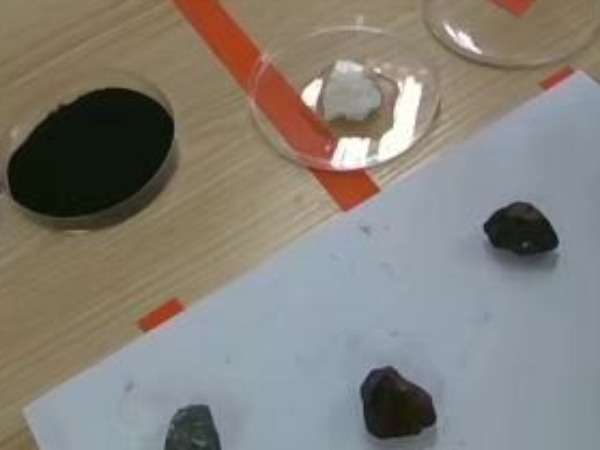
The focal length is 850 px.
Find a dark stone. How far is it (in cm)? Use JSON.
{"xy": [401, 410], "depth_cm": 30.6}
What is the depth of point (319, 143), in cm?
39.9
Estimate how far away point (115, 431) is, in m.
0.331
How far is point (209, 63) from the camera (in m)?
0.438
